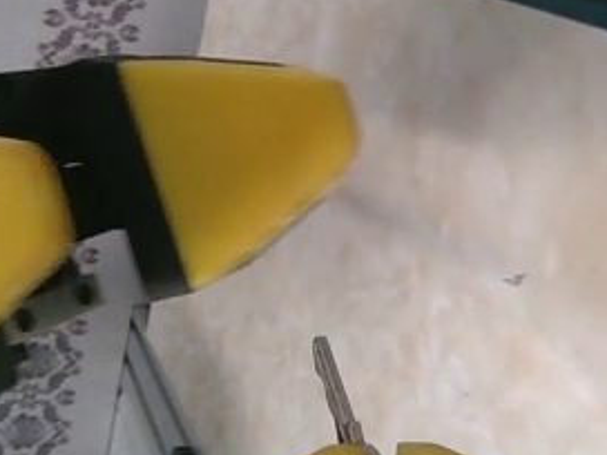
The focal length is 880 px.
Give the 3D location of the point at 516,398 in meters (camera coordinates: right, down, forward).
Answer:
(0.059, 0.047, 0.242)

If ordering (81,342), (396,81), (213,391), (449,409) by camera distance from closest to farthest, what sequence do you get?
(449,409), (396,81), (213,391), (81,342)

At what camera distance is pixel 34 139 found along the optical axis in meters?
0.21

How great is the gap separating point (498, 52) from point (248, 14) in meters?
0.29

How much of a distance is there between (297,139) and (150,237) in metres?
0.05

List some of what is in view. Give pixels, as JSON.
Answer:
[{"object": "key", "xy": [333, 391]}]

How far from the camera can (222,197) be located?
0.21 m

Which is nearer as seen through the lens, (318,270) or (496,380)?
(496,380)

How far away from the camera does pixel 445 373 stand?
27.9 centimetres

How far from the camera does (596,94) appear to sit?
0.728 ft

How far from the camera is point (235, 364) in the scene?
1.572 ft

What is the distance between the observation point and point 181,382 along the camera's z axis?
0.57 meters

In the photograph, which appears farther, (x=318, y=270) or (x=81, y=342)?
(x=81, y=342)

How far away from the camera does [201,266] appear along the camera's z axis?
21.3 centimetres

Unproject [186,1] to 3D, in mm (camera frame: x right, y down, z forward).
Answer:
(-90, -178, 686)

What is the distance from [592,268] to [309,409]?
187 mm

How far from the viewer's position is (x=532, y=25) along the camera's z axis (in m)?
0.25

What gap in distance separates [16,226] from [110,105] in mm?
108
